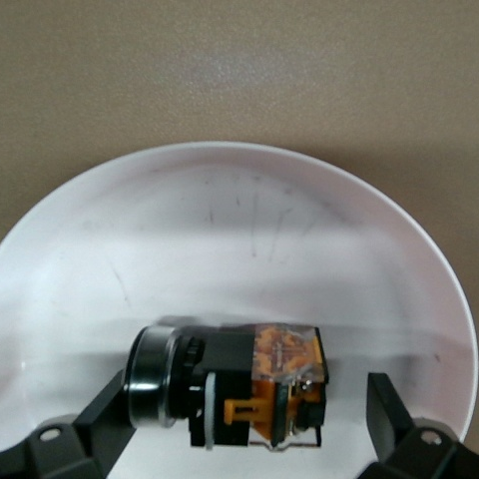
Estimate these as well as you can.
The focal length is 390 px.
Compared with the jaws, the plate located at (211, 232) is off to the left.
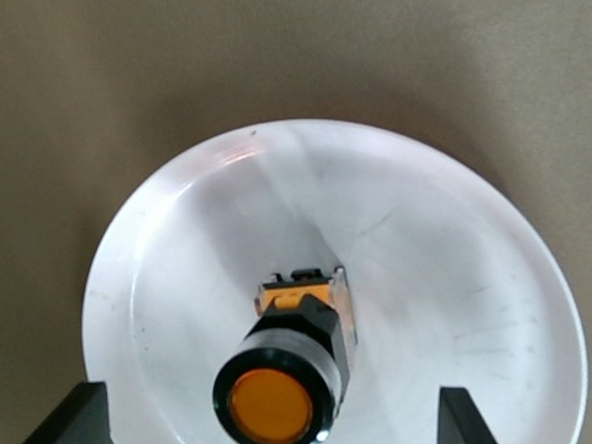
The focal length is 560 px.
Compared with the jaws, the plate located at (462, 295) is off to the right.
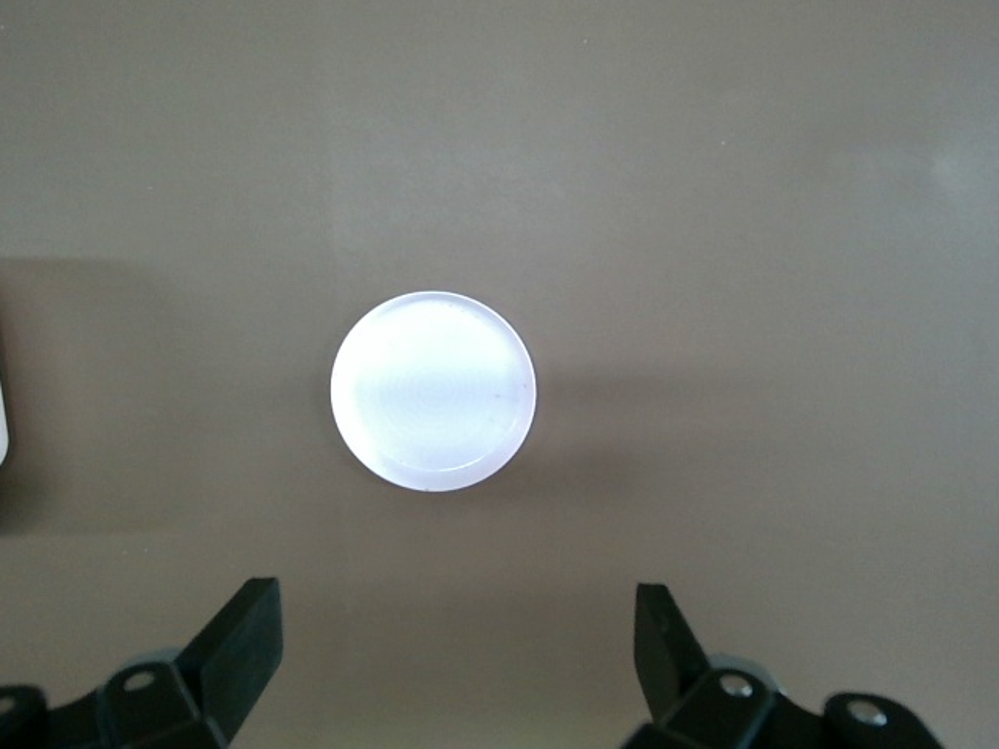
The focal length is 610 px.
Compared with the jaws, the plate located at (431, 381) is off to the left.
